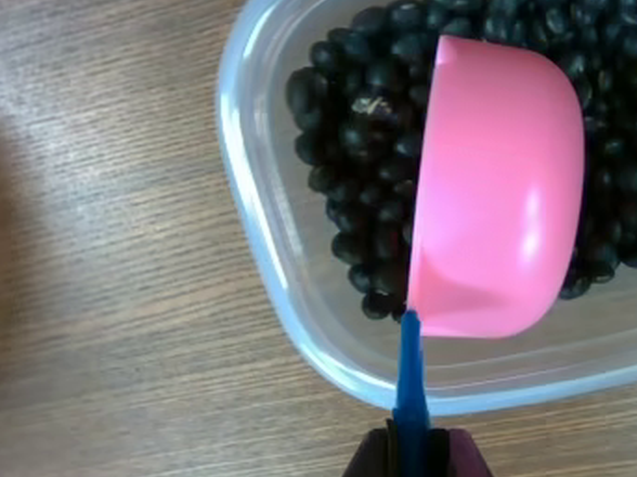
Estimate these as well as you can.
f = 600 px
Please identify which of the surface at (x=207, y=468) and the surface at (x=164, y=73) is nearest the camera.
the surface at (x=164, y=73)

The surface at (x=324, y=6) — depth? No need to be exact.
142 mm

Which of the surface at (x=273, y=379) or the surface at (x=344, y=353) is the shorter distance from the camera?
the surface at (x=344, y=353)

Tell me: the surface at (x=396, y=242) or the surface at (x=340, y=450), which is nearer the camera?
the surface at (x=396, y=242)

